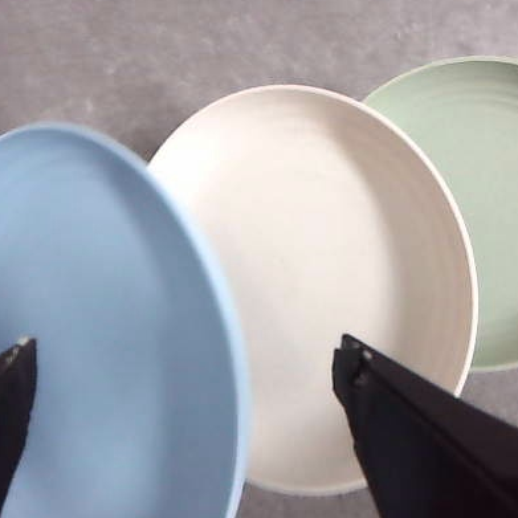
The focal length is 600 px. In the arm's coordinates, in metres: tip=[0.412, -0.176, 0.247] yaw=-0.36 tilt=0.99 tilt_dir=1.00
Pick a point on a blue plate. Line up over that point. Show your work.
Blue plate: pixel (85, 354)
Spot straight below the gripper: (91, 481)
Offset right in the image ≈ -0.009 m
Offset up in the image ≈ 0.043 m
Image right, in the arm's axes = (cos(yaw), sin(yaw)) = (cos(-0.36), sin(-0.36)) = (0.936, -0.352)
Image up, in the arm's axes = (-sin(yaw), cos(yaw)) = (0.352, 0.936)
Move = offset right · image right + offset up · image up = -0.009 · (0.936, -0.352) + 0.043 · (0.352, 0.936) = (0.007, 0.043) m
Target = tip + move = (0.412, -0.176) + (0.007, 0.043) = (0.419, -0.133) m
Distance to move = √(0.007² + 0.043²) = 0.044 m
Lined up before the move (within 0.02 m)? 0.044 ≥ 0.02, so no
